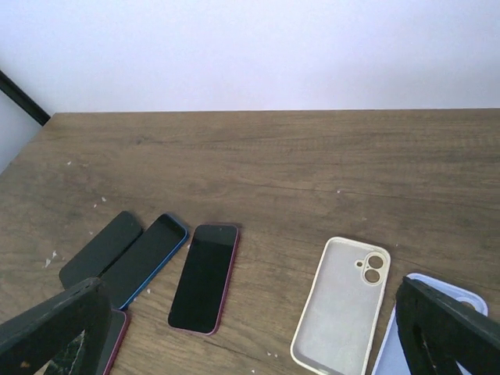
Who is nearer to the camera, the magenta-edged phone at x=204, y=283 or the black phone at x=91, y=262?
magenta-edged phone
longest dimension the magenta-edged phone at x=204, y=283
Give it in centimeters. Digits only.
14.6
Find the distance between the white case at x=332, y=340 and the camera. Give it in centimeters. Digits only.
32.3
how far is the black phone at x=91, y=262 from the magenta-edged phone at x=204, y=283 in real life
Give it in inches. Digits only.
8.3
